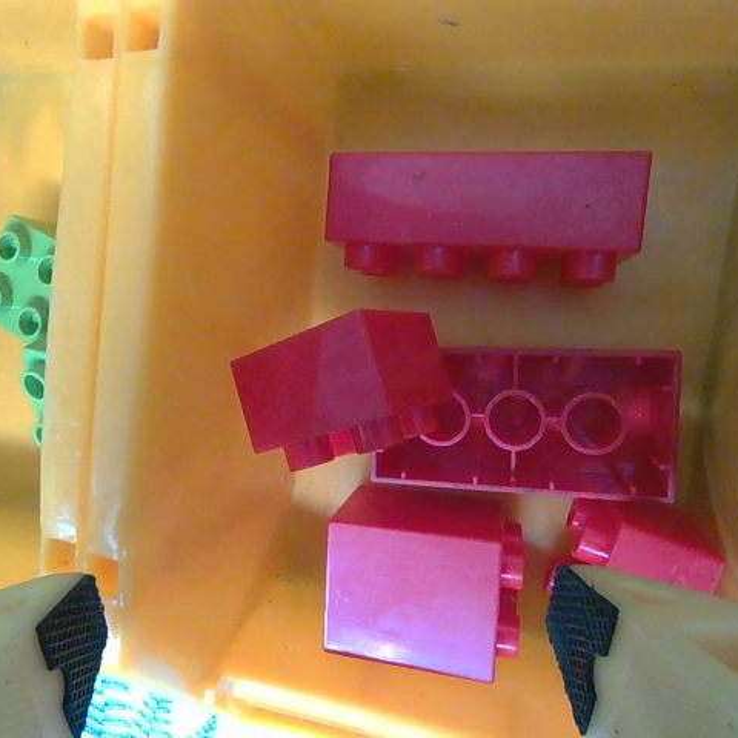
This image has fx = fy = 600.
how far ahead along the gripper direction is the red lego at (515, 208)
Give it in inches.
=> 2.0 inches
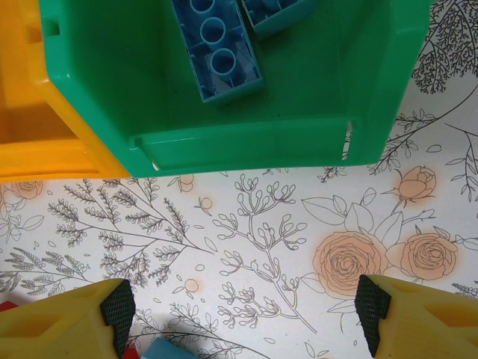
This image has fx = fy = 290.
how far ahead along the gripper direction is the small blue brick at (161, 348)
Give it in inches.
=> 2.0 inches
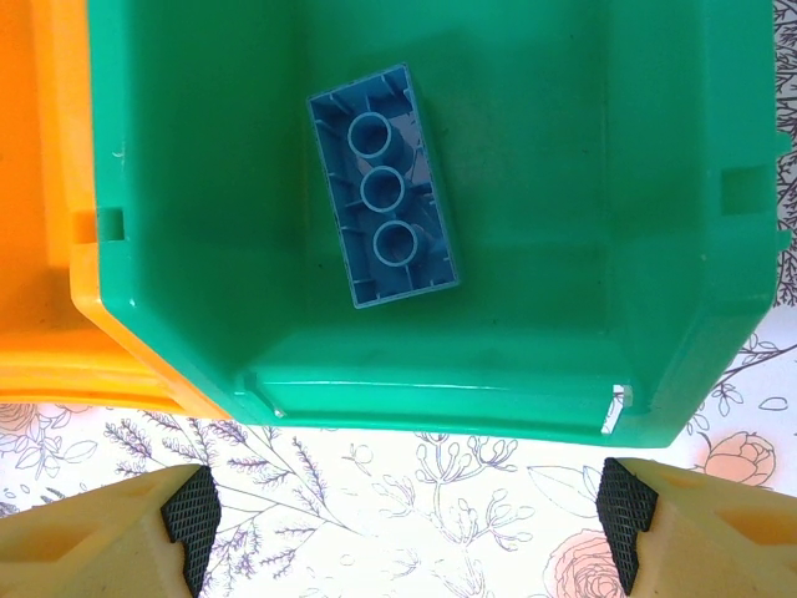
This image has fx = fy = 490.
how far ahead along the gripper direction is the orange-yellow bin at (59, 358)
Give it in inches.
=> 2.5 inches
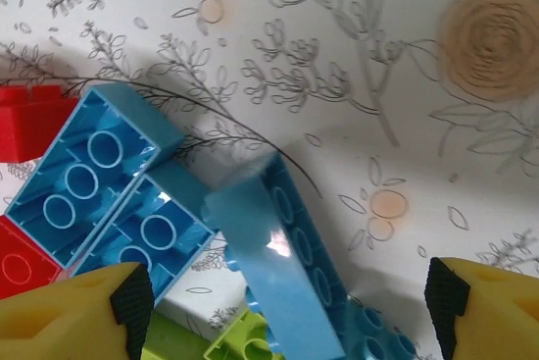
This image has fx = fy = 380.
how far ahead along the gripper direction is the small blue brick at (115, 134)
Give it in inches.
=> 1.8 inches
